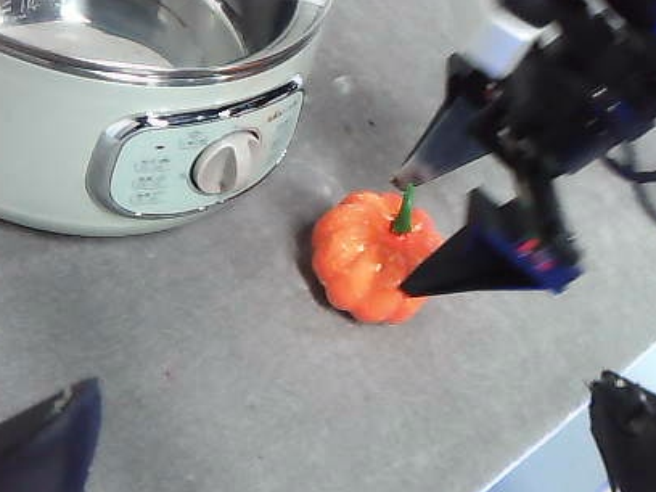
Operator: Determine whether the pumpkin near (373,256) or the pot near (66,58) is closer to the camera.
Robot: That would be the pot.
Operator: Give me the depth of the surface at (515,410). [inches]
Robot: Looks like 17.8 in.
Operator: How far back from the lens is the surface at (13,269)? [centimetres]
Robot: It's roughly 39.8 cm from the lens.
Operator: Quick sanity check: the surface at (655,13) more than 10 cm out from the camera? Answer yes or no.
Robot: Yes.
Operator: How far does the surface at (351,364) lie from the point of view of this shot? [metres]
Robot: Estimated at 0.432 m.
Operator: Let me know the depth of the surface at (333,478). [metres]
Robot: The camera is 0.389 m from the surface at (333,478).
